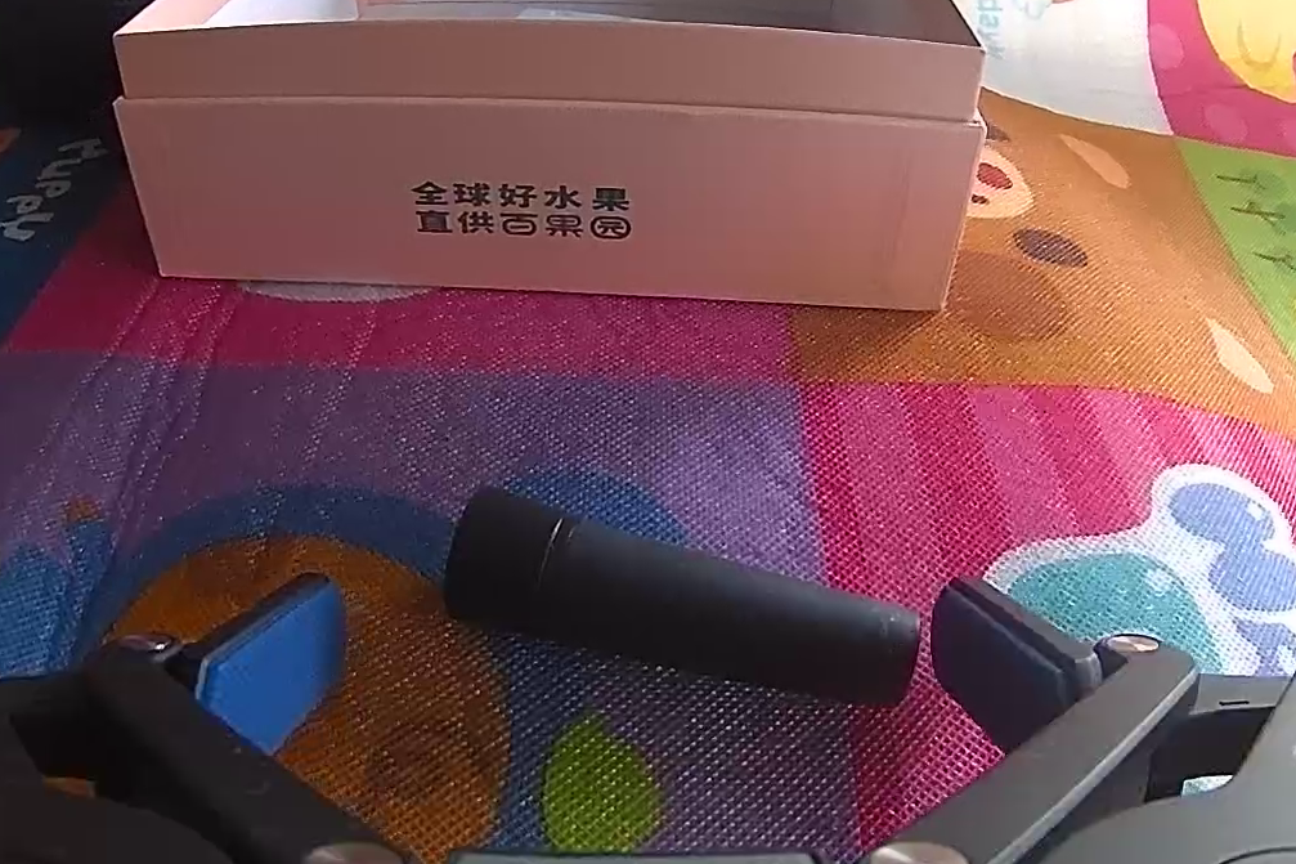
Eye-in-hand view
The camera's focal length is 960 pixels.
Need the closer of the pink box and the black cylinder to the camera. black cylinder
Give an estimate of the overall length of the black cylinder. Use mm. Leave out the unit. 72
